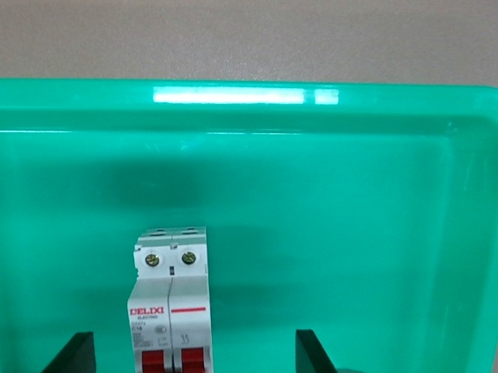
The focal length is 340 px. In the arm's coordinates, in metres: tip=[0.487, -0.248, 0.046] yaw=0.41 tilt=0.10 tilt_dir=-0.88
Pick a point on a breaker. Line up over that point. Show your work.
Breaker: pixel (172, 309)
Going straight down, the gripper lands at: (194, 337)
Error right in the image: about -0.009 m
Error up in the image: about 0.019 m
Image right, in the arm's axes = (cos(yaw), sin(yaw)) = (cos(0.41), sin(0.41)) = (0.917, 0.399)
Image up, in the arm's axes = (-sin(yaw), cos(yaw)) = (-0.399, 0.917)
Move = error right * image right + error up * image up = -0.009 * (0.917, 0.399) + 0.019 * (-0.399, 0.917) = (-0.016, 0.014) m
Goal = tip + move = (0.487, -0.248) + (-0.016, 0.014) = (0.471, -0.234) m
Length of the move = sqrt((-0.016)^2 + 0.014^2) = 0.021 m
Already lined up (within 0.02 m)? 0.021 >= 0.02, so no
